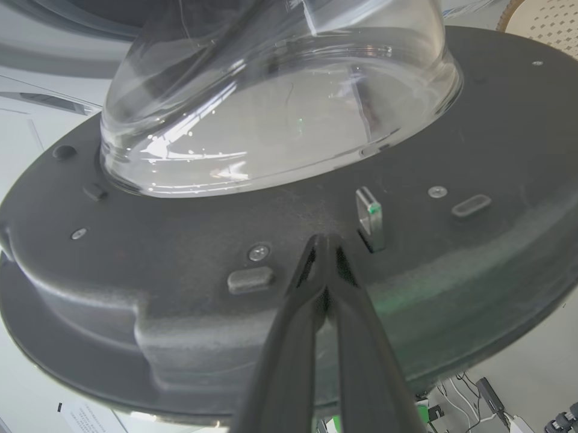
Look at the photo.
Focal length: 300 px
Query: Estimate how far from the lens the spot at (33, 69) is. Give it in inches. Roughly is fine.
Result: Somewhere near 12 in.
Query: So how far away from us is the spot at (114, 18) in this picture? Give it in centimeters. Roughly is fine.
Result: Its depth is about 28 cm.
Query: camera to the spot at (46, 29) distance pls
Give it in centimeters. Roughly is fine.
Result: 27 cm.
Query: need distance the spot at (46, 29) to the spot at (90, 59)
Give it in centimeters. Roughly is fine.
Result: Just about 5 cm.
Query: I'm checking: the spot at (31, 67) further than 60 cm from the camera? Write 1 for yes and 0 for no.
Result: 0
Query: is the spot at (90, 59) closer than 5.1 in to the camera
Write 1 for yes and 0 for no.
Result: 0
